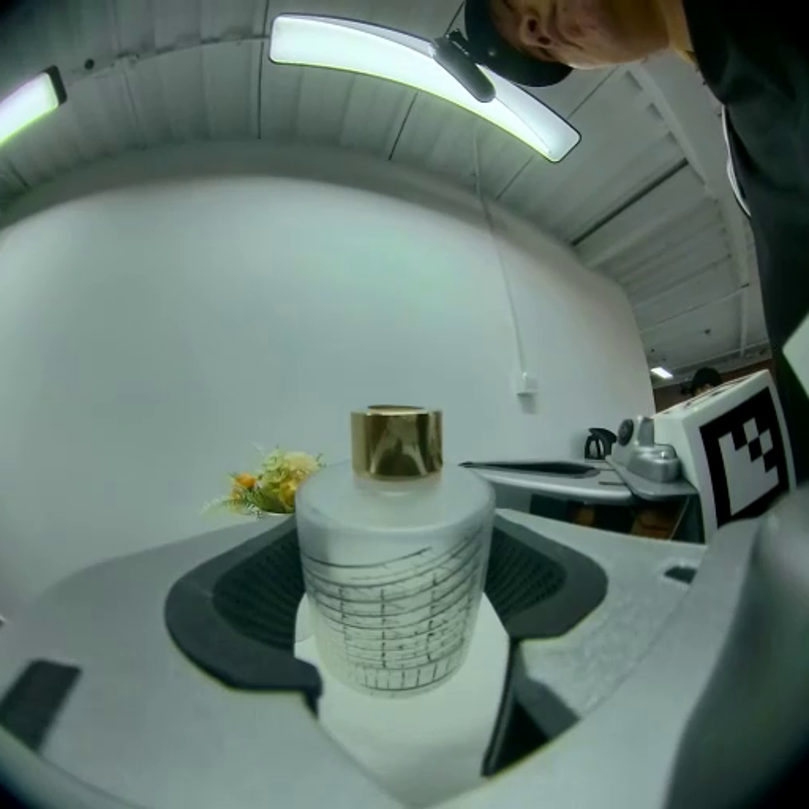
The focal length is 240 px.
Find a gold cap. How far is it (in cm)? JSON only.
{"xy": [397, 443], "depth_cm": 6.7}
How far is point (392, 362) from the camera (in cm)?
73.3
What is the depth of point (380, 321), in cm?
74.9
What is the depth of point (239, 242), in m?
0.653
